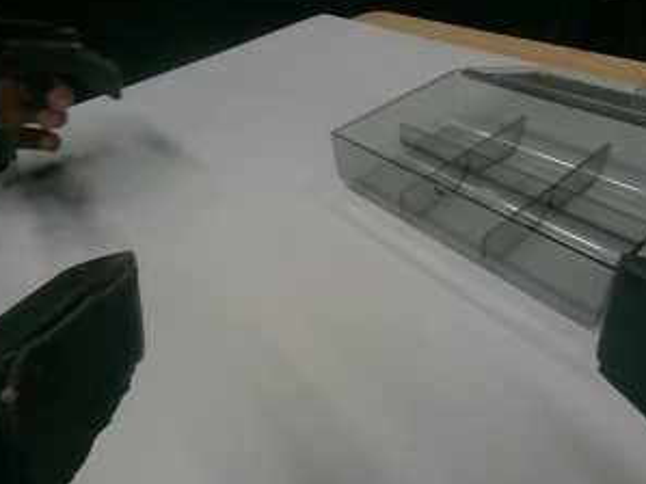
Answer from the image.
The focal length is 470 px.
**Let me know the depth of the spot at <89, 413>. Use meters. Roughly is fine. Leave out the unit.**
0.07

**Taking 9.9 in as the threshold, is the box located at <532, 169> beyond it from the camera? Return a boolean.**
True

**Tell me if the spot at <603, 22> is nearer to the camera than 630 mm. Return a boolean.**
False

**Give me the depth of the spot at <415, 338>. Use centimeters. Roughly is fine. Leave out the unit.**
23

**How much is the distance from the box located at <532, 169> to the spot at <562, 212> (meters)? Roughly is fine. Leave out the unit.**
0.05

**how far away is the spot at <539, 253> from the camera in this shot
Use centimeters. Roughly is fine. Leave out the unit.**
22

